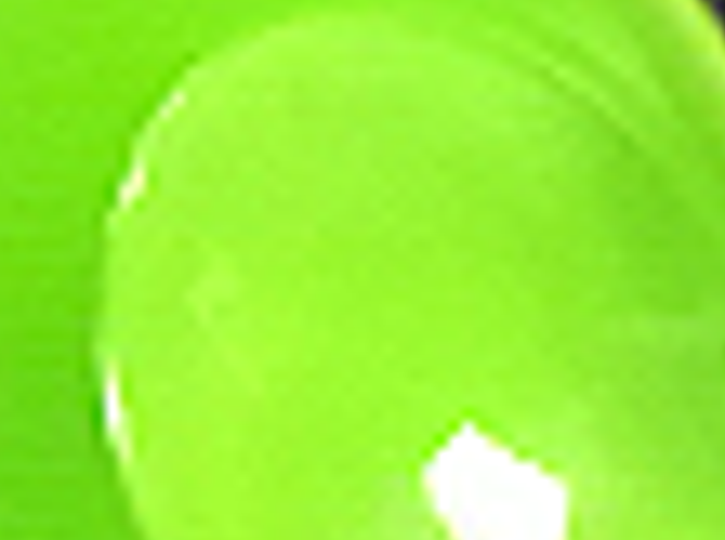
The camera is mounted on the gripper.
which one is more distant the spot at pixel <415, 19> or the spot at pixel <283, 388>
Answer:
the spot at pixel <283, 388>
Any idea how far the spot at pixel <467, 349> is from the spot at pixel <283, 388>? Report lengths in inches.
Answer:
1.2in
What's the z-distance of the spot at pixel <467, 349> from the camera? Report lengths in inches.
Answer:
6.7in
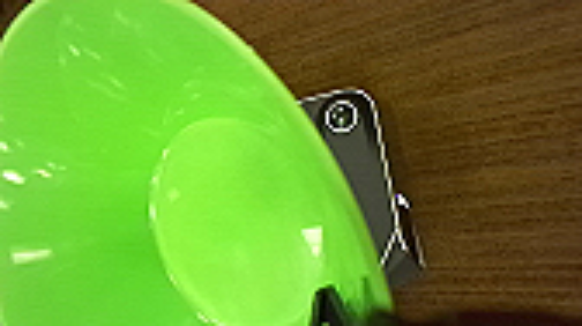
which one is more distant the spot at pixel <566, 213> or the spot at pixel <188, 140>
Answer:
the spot at pixel <566, 213>
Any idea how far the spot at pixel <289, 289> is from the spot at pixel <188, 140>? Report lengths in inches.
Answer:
4.0in
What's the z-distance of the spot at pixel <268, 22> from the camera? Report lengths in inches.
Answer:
39.1in
